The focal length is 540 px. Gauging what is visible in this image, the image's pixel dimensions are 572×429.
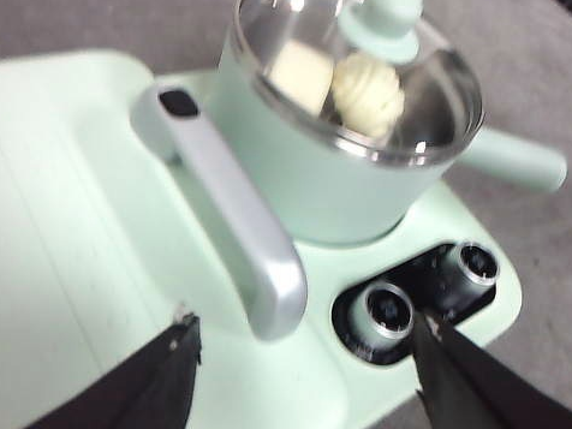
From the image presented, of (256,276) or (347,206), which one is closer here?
(256,276)

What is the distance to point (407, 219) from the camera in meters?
0.369

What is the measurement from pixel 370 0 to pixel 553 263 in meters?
0.317

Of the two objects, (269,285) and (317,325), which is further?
(317,325)

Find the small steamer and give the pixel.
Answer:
(335,139)

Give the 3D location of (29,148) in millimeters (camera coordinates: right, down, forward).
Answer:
(-125, -32, 272)

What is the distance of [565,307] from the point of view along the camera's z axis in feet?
1.498

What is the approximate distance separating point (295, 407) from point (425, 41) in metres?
0.251

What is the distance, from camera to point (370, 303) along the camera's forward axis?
292 mm

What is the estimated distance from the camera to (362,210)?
0.305m

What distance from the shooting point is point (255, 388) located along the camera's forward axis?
24.1cm

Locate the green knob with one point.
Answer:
(383, 17)

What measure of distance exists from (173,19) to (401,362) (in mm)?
374

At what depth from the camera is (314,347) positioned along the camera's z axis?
0.264 metres

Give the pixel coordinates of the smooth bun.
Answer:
(302, 73)

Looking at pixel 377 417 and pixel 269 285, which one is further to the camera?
pixel 377 417

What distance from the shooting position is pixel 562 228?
0.517 meters

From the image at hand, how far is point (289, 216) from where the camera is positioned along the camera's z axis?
0.314m

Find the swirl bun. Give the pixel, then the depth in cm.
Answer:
(370,93), 32.1 cm

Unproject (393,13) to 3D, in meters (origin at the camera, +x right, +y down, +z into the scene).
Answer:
(0.057, -0.106, 0.284)

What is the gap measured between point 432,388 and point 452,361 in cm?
1.5
